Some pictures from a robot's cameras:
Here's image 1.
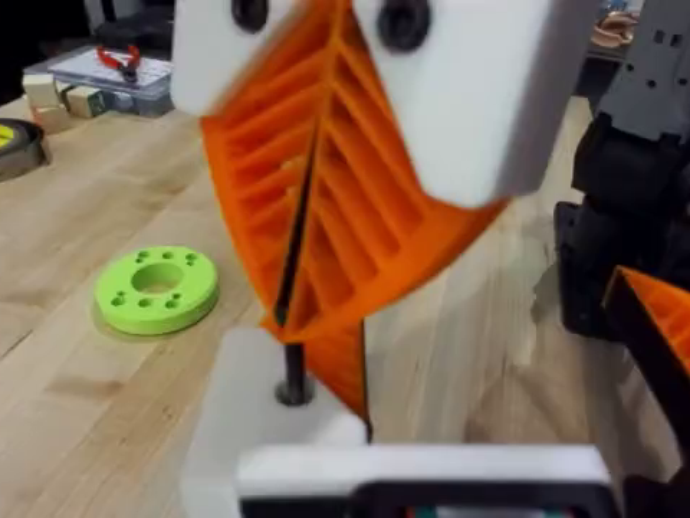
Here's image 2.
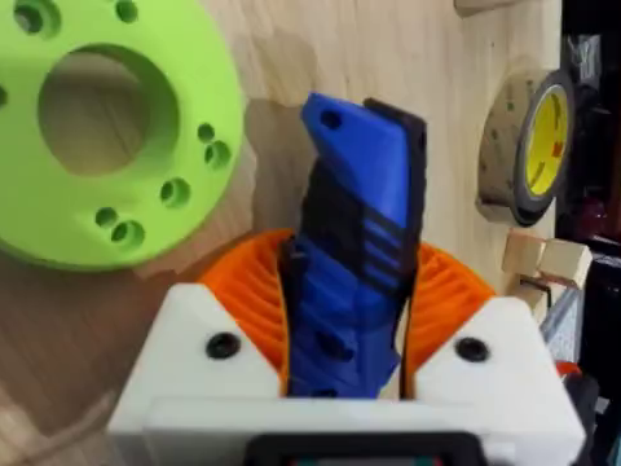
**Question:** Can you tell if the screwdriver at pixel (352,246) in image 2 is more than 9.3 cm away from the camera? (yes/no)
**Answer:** yes

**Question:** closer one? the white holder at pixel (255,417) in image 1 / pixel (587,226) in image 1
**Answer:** the white holder at pixel (255,417) in image 1

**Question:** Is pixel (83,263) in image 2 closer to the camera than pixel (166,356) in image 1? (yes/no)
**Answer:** yes

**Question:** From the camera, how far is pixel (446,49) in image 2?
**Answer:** approx. 27.1 cm

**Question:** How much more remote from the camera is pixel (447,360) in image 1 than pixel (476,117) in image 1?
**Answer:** approx. 28.3 cm

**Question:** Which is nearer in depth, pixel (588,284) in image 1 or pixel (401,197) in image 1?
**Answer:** pixel (401,197) in image 1

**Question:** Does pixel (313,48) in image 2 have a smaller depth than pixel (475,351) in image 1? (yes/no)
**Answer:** yes

